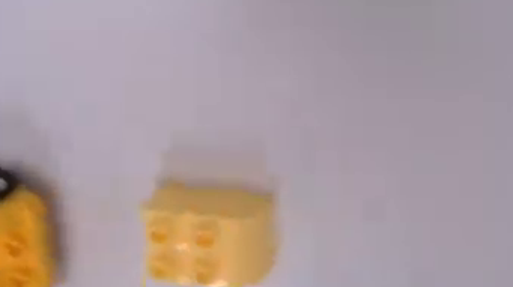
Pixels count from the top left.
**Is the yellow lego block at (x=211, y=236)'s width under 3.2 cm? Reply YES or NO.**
NO.

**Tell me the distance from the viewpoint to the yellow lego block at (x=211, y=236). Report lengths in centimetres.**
21.2 cm.

